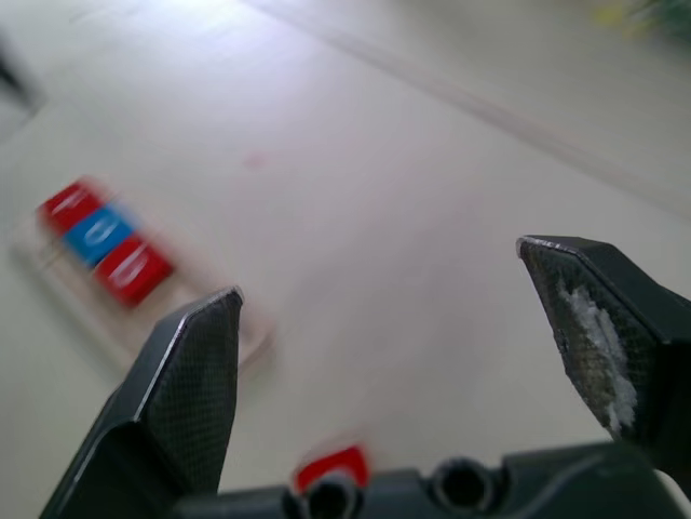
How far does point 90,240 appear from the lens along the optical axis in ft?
0.716

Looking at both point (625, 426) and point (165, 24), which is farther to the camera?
point (165, 24)

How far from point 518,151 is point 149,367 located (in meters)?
0.270

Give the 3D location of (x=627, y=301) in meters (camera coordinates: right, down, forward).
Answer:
(0.045, 0.006, 0.065)

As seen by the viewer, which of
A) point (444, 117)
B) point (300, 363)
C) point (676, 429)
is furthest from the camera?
point (444, 117)

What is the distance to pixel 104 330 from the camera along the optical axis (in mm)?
199

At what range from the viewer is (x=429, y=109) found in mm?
296

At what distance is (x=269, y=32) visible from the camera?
0.331 meters

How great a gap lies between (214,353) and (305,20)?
1.087 feet

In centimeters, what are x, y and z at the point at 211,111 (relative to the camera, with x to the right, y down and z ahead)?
(-8.7, -10.0, 28.7)

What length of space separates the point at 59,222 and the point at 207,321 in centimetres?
18.5

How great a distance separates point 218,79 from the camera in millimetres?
302

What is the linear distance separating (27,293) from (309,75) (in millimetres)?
224

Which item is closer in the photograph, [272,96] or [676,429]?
[676,429]

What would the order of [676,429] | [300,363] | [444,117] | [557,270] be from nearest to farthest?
[676,429] < [557,270] < [300,363] < [444,117]

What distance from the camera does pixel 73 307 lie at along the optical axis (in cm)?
20.4

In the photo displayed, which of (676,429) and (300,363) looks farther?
(300,363)

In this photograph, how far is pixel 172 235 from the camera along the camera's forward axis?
229mm

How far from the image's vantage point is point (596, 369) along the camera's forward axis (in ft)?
0.242

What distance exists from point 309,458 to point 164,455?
12.6 centimetres

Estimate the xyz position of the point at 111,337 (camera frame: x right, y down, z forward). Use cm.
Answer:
(-10.6, 3.6, 19.8)

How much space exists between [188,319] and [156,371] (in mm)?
14

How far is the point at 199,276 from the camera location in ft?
0.715
